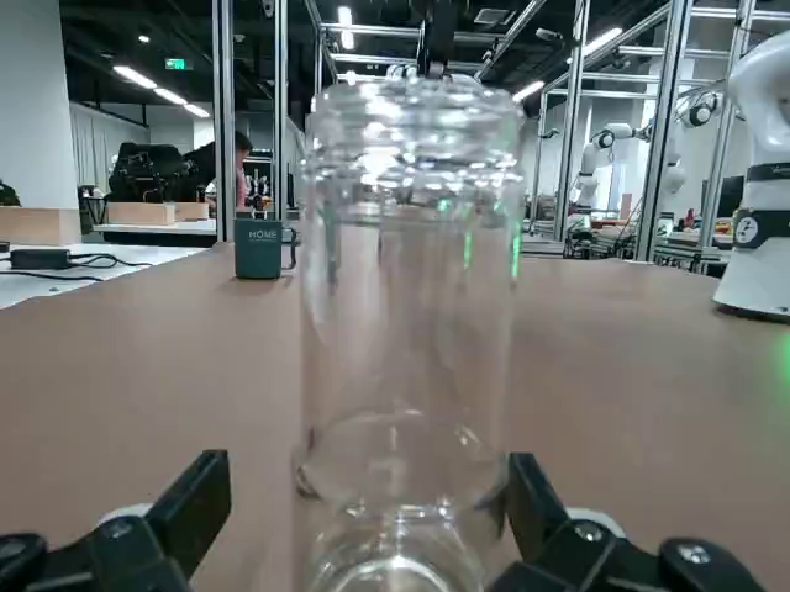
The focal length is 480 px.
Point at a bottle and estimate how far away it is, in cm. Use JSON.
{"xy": [415, 185], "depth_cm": 10.5}
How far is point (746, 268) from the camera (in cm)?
68.7
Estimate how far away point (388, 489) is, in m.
0.122
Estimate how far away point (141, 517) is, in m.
0.104
